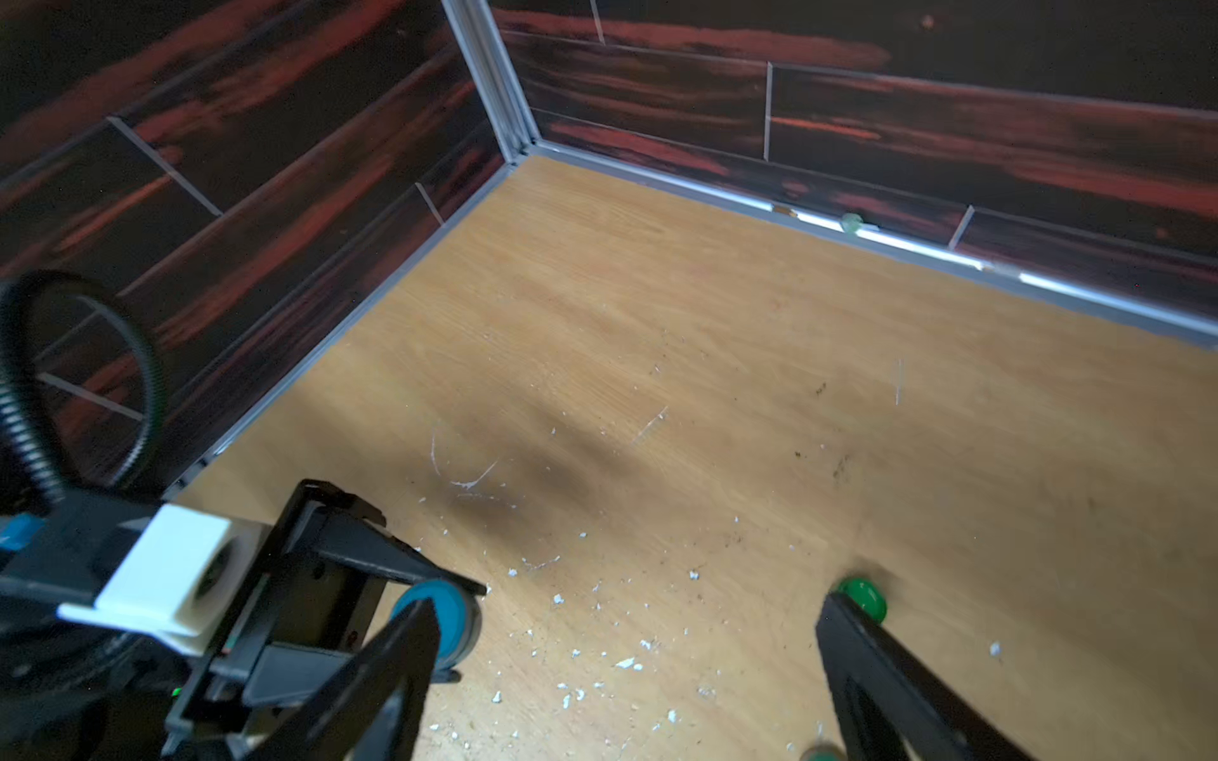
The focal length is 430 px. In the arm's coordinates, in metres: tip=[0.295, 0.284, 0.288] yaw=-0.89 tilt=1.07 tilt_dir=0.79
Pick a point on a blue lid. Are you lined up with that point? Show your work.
Blue lid: pixel (446, 595)
Going straight down, the gripper lands at: (688, 668)
Offset right in the picture ≈ -0.091 m
Offset up in the picture ≈ 0.017 m
Picture right, in the arm's axes = (cos(yaw), sin(yaw)) = (cos(-0.89), sin(-0.89)) = (0.629, -0.777)
Picture up, in the arm's axes = (-sin(yaw), cos(yaw)) = (0.777, 0.629)
Move = offset right × picture right + offset up × picture up = -0.091 × (0.629, -0.777) + 0.017 × (0.777, 0.629) = (-0.044, 0.081) m
New position = tip + move = (0.295, 0.284) + (-0.044, 0.081) = (0.251, 0.365) m
Length of the move = √((-0.044)² + 0.081²) = 0.092 m
Lined up (within 0.02 m)? 0.092 ≥ 0.02, so no
